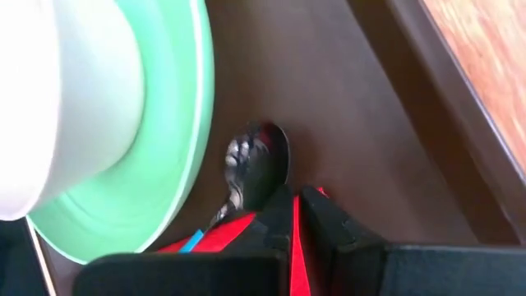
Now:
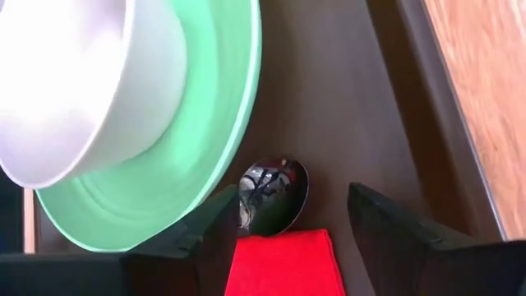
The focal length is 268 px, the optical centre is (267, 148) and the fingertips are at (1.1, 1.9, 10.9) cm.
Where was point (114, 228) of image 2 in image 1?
[115, 240]
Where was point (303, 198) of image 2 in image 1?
[287, 159]
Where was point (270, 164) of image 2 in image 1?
[245, 134]
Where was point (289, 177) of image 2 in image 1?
[265, 142]
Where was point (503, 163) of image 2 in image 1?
[491, 68]
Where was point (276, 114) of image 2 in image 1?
[244, 81]
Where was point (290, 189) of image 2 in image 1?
[269, 153]
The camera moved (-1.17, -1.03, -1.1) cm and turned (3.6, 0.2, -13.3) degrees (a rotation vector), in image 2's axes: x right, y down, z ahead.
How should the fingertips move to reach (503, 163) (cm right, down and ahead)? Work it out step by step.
Same point in image 1: (491, 68)
Lens distortion: small
With the camera's turn undone = (491, 68) rotated by (-3.6, -0.2, 13.3) degrees = (497, 139)
Parallax in y = 139 - 163 = -24 px
Pixels from centre = 139 - 148 = -9 px
Depth = (focal length * move down - pixels from centre * move ahead) / parallax = (268 * (-1.03) - (-9) * (-1.1)) / (-24) = (-276.04 - 9.9) / (-24) = -285.94 / (-24) = 11.9 cm
Right of the camera = (x - centre x) * depth / focal length = (503 - 267) * 11.9 / 268 = 10.5 cm
Down from the camera = (y - centre y) * depth / focal length = (163 - 148) * 11.9 / 268 = 0.7 cm
From the fingertips = (right, down, depth) - fingertips = (10.5, 0.7, 11.9) - (1.1, 1.9, 10.9) = (9.4, -1.2, 1.0) cm
Between the fingers? no
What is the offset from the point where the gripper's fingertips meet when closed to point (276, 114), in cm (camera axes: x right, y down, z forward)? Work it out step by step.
Same point in image 1: (244, 81)
Lens distortion: small
With the camera's turn undone = (244, 81) rotated by (-3.6, -0.2, 13.3) degrees = (257, 95)
Parallax in x = 257 - 276 = -19 px
Pixels from centre = 257 - 267 = -10 px
Depth = (focal length * move right - pixels from centre * move ahead) / parallax = (268 * (-1.17) - (-10) * (-1.1)) / (-19) = (-313.56 - 11) / (-19) = -324.56 / (-19) = 17.1 cm
Right of the camera = (x - centre x) * depth / focal length = (276 - 267) * 17.1 / 268 = 0.6 cm
Down from the camera = (y - centre y) * depth / focal length = (114 - 148) * 17.1 / 268 = -2.2 cm
From the fingertips = (right, down, depth) - fingertips = (0.6, -2.2, 17.1) - (1.1, 1.9, 10.9) = (-0.5, -4.1, 6.2) cm
Between the fingers? no
